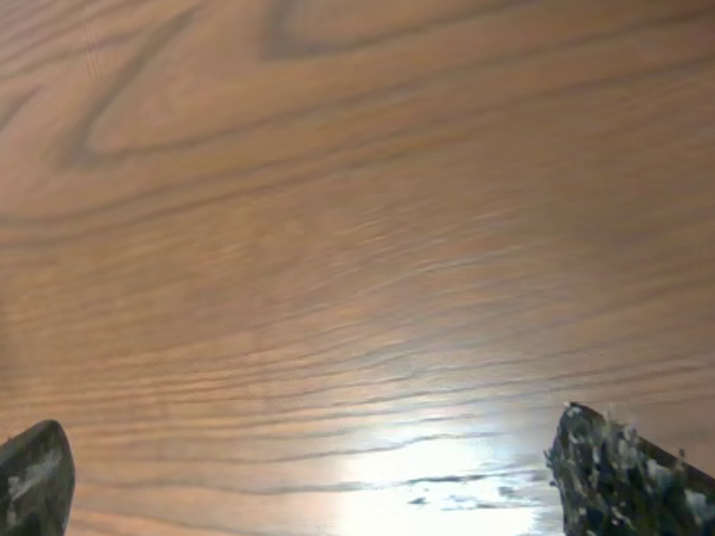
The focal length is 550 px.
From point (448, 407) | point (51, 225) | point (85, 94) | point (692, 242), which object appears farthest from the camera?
point (51, 225)

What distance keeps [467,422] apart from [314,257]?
0.098 m

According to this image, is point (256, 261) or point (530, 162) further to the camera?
point (256, 261)

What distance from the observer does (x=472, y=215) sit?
0.228 m

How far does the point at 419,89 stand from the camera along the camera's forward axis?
0.229m

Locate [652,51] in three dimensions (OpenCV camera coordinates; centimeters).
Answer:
(10.1, -7.5, 20.2)

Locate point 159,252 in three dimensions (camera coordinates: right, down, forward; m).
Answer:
(-0.105, -0.008, 0.282)

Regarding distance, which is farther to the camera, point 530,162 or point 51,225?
point 51,225

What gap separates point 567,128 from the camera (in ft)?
0.700

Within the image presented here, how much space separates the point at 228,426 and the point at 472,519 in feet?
0.409

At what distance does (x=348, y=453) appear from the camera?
0.260 meters

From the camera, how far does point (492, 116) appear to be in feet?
0.725

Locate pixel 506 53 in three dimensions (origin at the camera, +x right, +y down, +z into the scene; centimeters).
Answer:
(5.6, -8.1, 21.7)

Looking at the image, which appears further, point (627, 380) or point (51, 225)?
point (51, 225)

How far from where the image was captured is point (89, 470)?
1.049 ft

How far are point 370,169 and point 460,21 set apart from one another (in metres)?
0.067

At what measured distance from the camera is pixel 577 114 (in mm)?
212

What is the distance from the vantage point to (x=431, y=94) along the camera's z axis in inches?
8.96

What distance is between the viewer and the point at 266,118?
0.252 metres

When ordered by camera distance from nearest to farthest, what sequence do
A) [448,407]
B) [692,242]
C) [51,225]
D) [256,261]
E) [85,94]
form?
1. [692,242]
2. [448,407]
3. [256,261]
4. [85,94]
5. [51,225]

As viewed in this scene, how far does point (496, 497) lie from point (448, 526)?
1.04 inches

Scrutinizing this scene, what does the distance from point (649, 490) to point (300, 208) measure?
0.647 ft

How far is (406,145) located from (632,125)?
8.2 cm
